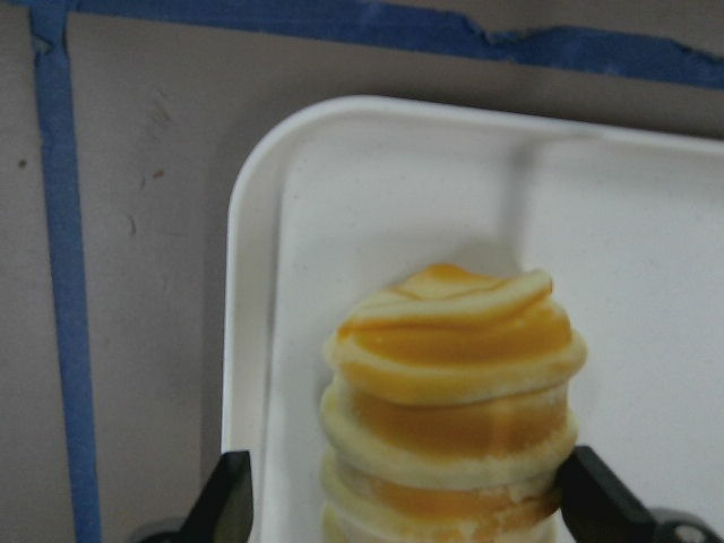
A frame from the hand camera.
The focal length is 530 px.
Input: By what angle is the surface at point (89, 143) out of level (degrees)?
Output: 0
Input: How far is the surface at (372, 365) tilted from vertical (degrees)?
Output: 47
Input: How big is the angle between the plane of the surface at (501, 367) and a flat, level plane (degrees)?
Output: 37
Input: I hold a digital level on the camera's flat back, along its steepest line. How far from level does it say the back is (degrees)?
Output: 20
